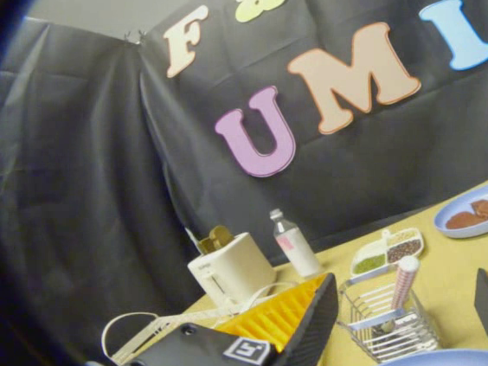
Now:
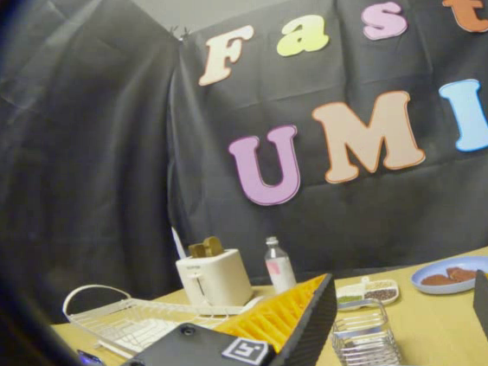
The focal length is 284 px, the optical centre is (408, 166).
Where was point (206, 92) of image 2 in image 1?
[177, 81]
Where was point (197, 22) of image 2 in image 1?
[150, 20]
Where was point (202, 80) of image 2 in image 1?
[170, 71]
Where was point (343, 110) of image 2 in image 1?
[320, 55]
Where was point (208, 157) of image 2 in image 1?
[198, 145]
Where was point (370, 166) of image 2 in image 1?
[364, 106]
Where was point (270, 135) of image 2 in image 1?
[251, 102]
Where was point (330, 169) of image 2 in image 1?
[321, 120]
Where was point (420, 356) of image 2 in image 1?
[459, 325]
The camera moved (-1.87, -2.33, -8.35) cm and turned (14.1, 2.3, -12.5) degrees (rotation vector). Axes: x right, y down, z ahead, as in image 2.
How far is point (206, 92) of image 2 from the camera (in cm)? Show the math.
Match in image 1: (177, 81)
Lens distortion: too large to triangulate
Depth by eye: about 100.0 cm
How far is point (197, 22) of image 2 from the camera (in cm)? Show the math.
Match in image 1: (150, 20)
Lens distortion: too large to triangulate
Depth by eye: about 137.1 cm
